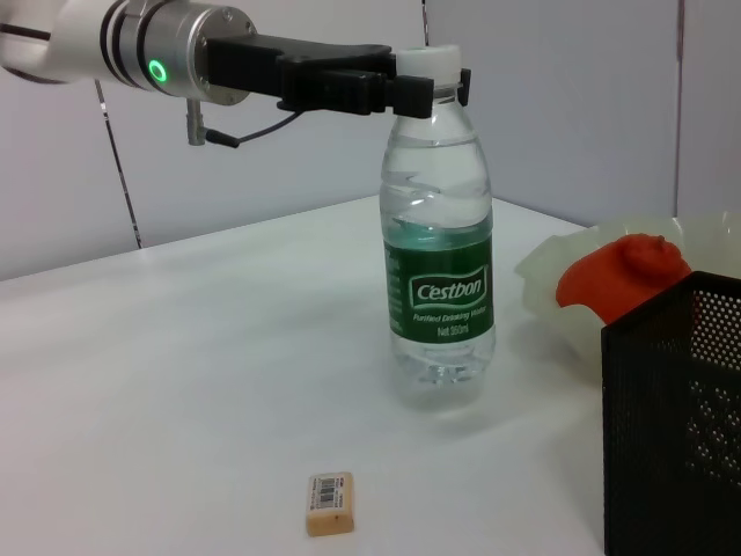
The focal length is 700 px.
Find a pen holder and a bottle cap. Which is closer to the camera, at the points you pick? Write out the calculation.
Pen holder: at (686, 423), depth: about 25.4 cm
Bottle cap: at (433, 63), depth: about 35.6 cm
Comparison: 25.4 < 35.6
Closer: pen holder
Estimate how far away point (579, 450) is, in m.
0.381
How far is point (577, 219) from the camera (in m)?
0.737
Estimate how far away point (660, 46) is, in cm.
58.4
